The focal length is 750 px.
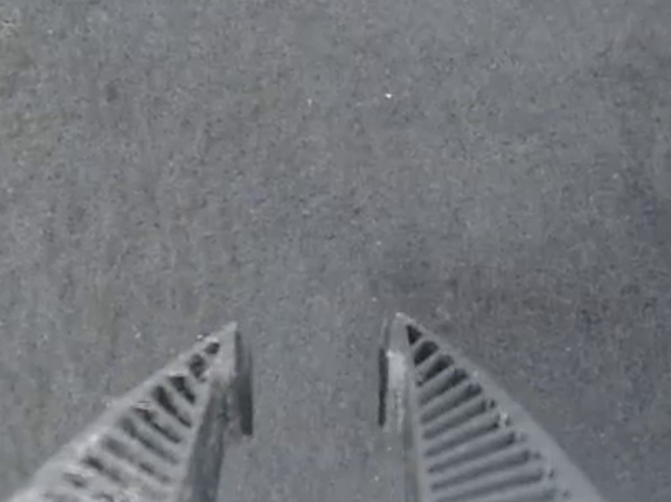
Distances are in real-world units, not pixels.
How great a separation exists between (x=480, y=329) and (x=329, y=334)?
37mm

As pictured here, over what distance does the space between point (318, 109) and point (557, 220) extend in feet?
0.223

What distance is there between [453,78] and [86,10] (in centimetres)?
10.3

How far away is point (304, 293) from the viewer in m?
0.186

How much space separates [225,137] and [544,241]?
0.086m

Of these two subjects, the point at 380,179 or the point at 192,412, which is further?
the point at 380,179

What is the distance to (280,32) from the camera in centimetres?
20.4

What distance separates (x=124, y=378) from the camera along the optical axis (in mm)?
180

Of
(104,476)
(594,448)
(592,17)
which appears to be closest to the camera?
(104,476)

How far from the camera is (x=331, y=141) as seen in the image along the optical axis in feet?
0.643

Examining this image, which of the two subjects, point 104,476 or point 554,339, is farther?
point 554,339

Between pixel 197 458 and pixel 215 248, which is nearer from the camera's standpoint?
pixel 197 458

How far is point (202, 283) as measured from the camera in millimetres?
187

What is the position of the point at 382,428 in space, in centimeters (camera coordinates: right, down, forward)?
(1.1, 4.2, 17.8)

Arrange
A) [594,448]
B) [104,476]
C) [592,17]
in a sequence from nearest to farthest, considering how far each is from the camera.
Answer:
1. [104,476]
2. [594,448]
3. [592,17]

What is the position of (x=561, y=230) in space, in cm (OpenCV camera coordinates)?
(5.6, -0.5, 19.0)

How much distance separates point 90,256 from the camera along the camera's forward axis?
188 mm

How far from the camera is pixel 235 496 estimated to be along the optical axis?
6.85 inches

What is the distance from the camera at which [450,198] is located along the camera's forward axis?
0.192m

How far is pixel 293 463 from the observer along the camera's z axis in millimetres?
176

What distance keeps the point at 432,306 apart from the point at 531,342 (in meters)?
0.025

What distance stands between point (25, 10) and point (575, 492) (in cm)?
18.8

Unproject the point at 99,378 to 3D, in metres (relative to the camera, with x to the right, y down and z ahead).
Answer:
(-0.057, 0.031, 0.181)
